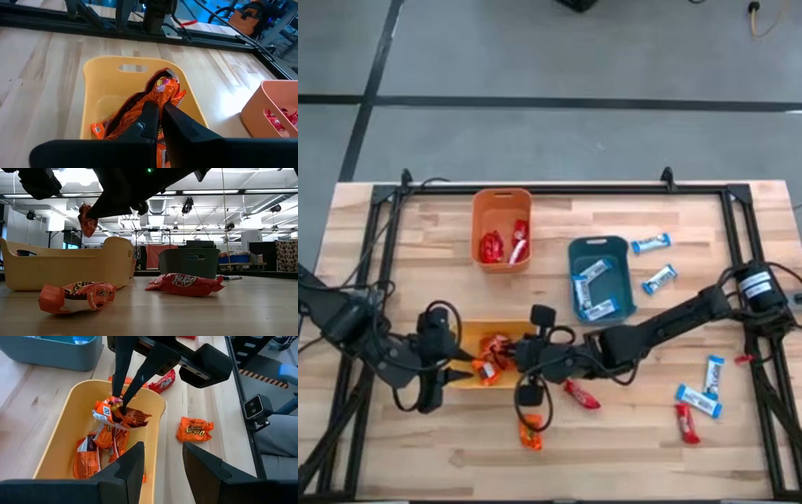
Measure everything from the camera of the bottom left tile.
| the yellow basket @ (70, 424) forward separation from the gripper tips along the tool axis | 10.8 cm |
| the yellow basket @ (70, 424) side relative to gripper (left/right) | left |
